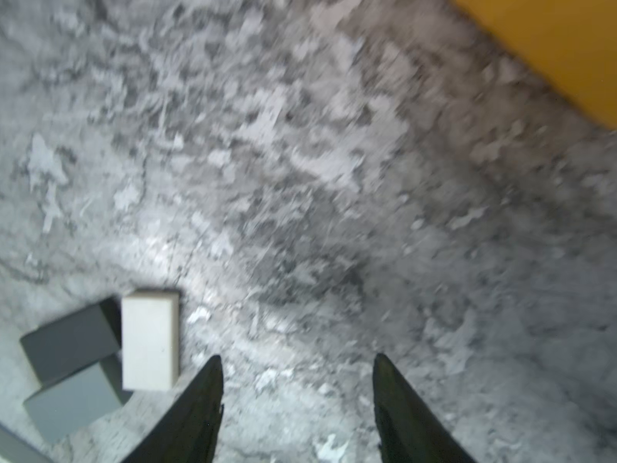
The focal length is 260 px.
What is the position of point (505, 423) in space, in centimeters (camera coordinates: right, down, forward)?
(10.9, 9.9, 15.1)

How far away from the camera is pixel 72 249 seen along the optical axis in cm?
13.2

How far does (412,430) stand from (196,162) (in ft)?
0.43

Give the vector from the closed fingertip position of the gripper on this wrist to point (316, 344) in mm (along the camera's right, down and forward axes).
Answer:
(7, 8, 46)

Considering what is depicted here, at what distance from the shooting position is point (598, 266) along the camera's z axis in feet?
0.47

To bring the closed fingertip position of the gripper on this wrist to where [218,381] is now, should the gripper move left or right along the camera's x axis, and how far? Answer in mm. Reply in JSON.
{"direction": "left", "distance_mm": 29}

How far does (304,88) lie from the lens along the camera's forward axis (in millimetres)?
129

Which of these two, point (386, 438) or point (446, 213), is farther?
point (446, 213)

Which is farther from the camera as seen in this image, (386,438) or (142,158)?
(142,158)

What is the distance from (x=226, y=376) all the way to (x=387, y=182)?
0.13 m

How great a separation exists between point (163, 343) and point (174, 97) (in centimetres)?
11.6

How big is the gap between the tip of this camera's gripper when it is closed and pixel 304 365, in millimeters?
50

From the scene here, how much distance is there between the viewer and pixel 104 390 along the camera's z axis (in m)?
0.13

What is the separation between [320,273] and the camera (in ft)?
0.45

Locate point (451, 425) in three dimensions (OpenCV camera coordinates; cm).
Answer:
(7.9, 10.1, 15.0)

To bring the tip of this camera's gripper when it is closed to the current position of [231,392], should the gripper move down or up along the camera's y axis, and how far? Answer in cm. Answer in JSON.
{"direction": "down", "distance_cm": 3.3}

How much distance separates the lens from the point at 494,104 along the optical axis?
134 mm

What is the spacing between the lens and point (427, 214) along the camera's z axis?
138mm

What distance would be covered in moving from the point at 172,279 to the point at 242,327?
0.144ft

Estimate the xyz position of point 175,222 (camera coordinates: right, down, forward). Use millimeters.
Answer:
(-69, -5, 133)

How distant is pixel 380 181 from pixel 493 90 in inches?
2.77

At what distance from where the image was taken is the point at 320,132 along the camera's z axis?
0.432ft

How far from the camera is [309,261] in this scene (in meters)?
0.14

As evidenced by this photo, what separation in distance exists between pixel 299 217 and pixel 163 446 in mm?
97

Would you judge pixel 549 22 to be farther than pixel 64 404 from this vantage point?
No
